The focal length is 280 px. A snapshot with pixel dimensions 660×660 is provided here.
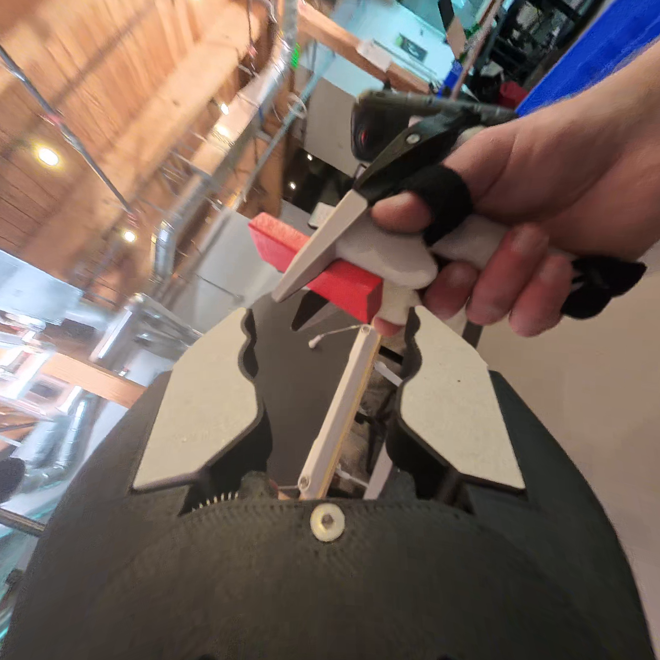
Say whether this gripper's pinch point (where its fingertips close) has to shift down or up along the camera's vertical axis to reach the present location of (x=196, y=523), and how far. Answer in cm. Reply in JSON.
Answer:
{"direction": "down", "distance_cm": 4.4}

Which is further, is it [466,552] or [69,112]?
[69,112]

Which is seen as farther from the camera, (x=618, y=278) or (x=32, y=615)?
(x=618, y=278)

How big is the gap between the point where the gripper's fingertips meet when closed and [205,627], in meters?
0.118

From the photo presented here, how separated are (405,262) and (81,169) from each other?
146.54 inches

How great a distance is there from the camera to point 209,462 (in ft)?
0.203

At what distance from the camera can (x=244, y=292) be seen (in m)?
4.651

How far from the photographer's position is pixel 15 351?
212.5 centimetres

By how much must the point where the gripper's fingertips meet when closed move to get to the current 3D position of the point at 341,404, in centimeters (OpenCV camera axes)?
(1.3, 9.5, 17.4)

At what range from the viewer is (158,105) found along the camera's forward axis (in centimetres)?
290.5

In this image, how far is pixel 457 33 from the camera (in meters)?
2.566

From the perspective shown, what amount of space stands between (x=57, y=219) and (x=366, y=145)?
3524mm

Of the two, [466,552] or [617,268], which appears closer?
[466,552]

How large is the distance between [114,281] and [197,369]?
456.6 cm

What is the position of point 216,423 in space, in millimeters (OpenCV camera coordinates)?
(-29, 24, 71)

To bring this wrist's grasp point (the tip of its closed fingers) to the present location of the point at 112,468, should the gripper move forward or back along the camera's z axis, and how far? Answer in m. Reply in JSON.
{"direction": "back", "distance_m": 0.082}

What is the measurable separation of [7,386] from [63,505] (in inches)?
117.37

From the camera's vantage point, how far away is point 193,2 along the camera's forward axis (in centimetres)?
285.3

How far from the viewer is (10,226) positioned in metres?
2.279

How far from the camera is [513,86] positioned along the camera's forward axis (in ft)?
8.341

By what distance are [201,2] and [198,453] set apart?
4729mm

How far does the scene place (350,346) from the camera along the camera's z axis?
372 mm

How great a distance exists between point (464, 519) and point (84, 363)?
3088 mm

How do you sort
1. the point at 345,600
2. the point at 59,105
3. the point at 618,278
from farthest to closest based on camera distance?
the point at 59,105, the point at 618,278, the point at 345,600

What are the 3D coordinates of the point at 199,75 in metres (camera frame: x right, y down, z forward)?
(-1.440, -2.821, 3.064)

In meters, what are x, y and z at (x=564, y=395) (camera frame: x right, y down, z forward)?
(0.226, 0.063, 0.267)

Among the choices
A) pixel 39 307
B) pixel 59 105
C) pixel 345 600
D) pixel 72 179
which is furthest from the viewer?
pixel 72 179
